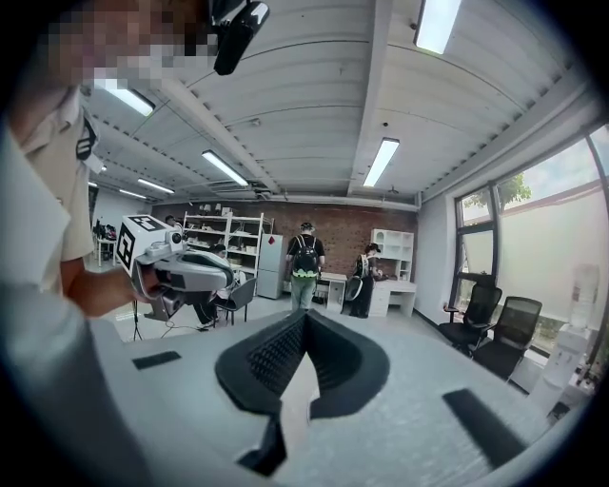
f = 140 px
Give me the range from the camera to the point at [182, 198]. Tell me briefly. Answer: Looks like 4.74 m.
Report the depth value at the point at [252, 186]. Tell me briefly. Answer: Roughly 3.72 m.
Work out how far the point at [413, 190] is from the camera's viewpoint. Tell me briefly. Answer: The camera is 2.89 m from the point at [413, 190].
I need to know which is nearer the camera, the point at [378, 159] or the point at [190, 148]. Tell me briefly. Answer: That would be the point at [378, 159].
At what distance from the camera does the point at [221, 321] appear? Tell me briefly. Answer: 1.90 m, roughly.
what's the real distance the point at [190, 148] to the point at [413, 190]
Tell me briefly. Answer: About 4.94 m.
